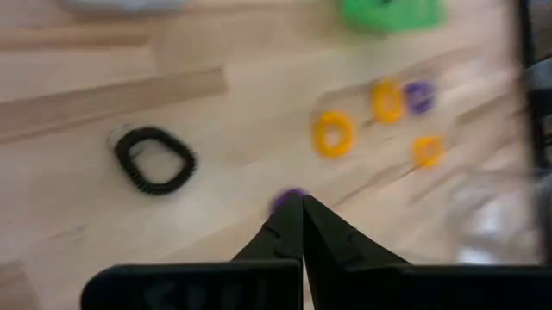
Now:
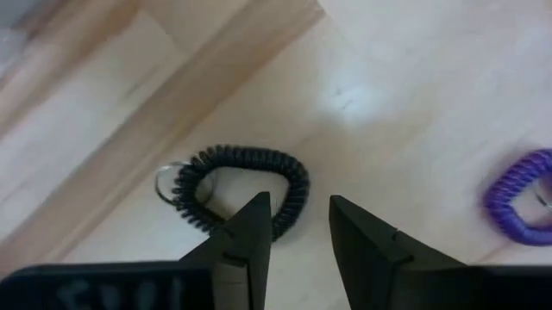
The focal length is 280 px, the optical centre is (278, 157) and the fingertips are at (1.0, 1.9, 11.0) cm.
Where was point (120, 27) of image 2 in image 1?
[129, 44]
